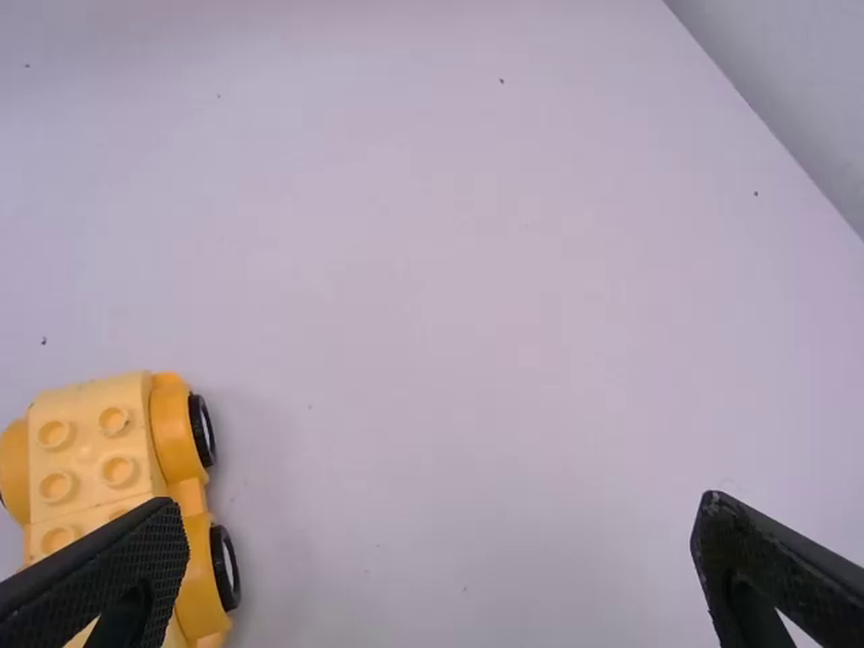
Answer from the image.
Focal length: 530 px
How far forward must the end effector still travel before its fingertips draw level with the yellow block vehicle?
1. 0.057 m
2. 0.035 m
1.
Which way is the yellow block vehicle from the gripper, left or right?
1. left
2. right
1.
